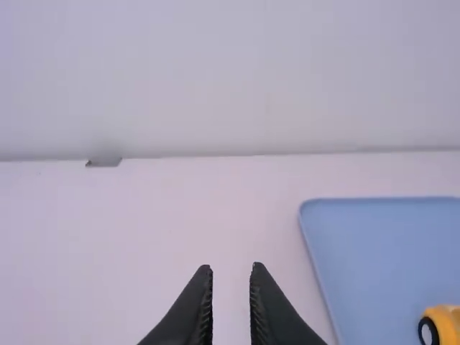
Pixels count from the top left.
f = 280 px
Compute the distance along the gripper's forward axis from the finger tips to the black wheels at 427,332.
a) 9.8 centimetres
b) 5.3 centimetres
a
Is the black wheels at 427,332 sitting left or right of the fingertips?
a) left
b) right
b
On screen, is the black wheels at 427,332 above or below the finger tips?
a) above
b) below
b
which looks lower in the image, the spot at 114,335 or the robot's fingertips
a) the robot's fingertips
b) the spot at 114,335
b
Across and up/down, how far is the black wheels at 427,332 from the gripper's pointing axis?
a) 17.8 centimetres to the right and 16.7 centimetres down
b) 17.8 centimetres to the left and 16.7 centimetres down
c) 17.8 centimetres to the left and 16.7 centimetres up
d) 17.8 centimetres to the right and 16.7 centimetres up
a
